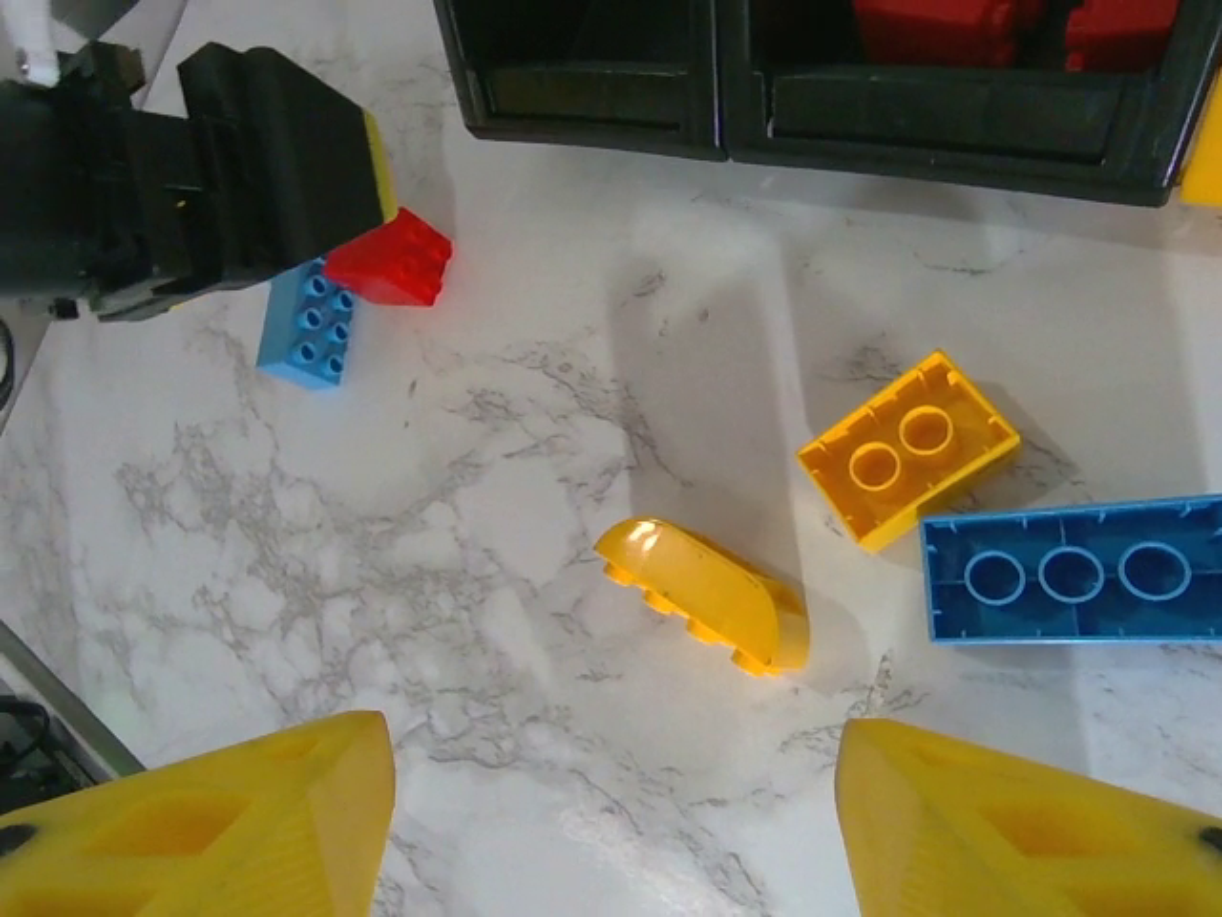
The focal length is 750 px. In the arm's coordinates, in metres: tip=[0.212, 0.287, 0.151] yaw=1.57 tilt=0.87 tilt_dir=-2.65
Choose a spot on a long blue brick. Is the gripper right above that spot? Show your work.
Long blue brick: at (1070, 570)
Where the gripper would land: (861, 730)
Error right in the image ≈ 0.055 m
Error up in the image ≈ 0.037 m
Image right, in the arm's axes = (cos(yaw), sin(yaw)) = (cos(1.57), sin(1.57)) = (0.001, 1.000)
Image up, in the arm's axes = (-sin(yaw), cos(yaw)) = (-1.000, 0.001)
Move = error right × image right + error up × image up = 0.055 × (0.001, 1.000) + 0.037 × (-1.000, 0.001) = (-0.037, 0.055) m
Target = tip + move = (0.212, 0.287) + (-0.037, 0.055) = (0.175, 0.342) m
Distance to move = √((-0.037)² + 0.055²) = 0.066 m
Lined up (within 0.02 m)? 0.066 ≥ 0.02, so no
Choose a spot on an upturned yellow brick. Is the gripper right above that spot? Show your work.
Upturned yellow brick: at (907, 449)
Where the gripper would land: (861, 730)
Error right in the image ≈ 0.023 m
Error up in the image ≈ 0.072 m
Image right, in the arm's axes = (cos(yaw), sin(yaw)) = (cos(1.57), sin(1.57)) = (0.001, 1.000)
Image up, in the arm's axes = (-sin(yaw), cos(yaw)) = (-1.000, 0.001)
Move = error right × image right + error up × image up = 0.023 × (0.001, 1.000) + 0.072 × (-1.000, 0.001) = (-0.072, 0.023) m
Target = tip + move = (0.212, 0.287) + (-0.072, 0.023) = (0.140, 0.310) m
Distance to move = √((-0.072)² + 0.023²) = 0.076 m
Lined up (within 0.02 m)? 0.076 ≥ 0.02, so no
